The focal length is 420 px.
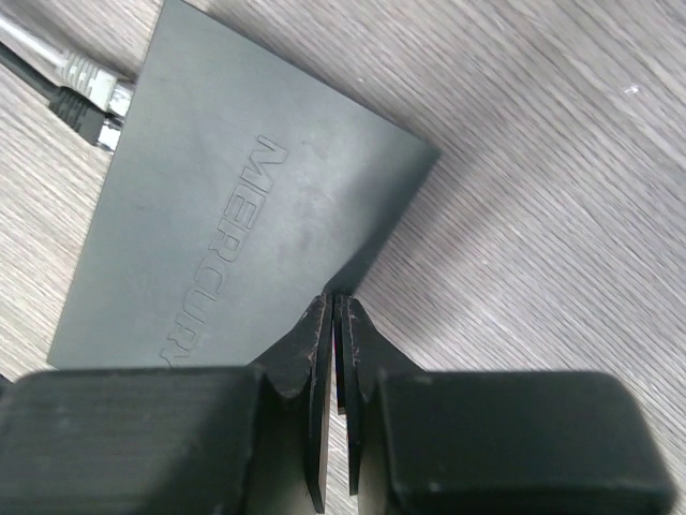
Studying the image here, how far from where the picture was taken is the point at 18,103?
17.4 cm

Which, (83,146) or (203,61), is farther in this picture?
(83,146)

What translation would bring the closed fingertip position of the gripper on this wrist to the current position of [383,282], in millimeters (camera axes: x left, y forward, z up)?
(-19, 24, 7)

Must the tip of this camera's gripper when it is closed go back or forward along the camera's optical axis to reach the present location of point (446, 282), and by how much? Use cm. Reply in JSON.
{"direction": "forward", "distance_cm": 2.0}

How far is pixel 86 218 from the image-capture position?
185 millimetres

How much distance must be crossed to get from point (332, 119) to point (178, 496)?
12.0cm

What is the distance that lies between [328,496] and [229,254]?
0.462 feet

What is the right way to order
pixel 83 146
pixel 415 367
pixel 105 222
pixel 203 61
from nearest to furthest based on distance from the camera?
pixel 415 367
pixel 203 61
pixel 105 222
pixel 83 146

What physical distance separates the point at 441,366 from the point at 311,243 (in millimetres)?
82

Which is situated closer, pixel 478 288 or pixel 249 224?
pixel 249 224

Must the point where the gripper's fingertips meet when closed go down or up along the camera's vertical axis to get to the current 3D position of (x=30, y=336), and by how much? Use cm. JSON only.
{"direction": "down", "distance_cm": 2.2}

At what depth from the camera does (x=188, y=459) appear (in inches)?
1.26

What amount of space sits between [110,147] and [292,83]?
0.256ft

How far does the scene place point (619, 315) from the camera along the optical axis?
163 millimetres

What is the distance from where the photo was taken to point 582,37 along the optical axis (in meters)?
0.14

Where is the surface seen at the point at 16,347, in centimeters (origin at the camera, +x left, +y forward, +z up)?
(16.9, 21.4, -4.6)

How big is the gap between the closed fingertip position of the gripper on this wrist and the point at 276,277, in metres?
0.03

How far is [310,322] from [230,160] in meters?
0.06

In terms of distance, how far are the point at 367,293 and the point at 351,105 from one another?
0.253 ft

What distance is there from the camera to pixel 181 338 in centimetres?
16.6

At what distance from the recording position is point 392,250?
16.9 centimetres

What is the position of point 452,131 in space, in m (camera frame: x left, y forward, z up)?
(-0.039, 0.152, 0.045)

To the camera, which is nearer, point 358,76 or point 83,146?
point 358,76

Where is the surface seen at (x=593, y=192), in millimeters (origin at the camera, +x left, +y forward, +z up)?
(-90, 151, 23)

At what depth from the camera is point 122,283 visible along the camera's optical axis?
16.2cm

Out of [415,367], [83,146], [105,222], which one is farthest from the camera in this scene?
[83,146]

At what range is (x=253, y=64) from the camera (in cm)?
13.1
